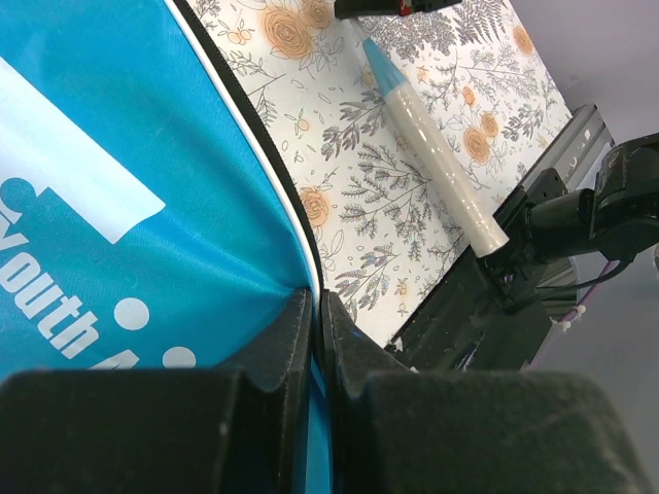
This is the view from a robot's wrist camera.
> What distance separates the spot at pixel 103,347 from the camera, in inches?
Approximately 5.6 in
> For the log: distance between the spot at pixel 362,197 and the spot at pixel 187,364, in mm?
Approximately 205 mm
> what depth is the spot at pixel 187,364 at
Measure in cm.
Approximately 15.0 cm
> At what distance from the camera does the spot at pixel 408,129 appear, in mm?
Approximately 346 mm
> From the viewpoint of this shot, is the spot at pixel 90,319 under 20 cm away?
Yes
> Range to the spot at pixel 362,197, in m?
Approximately 0.317 m
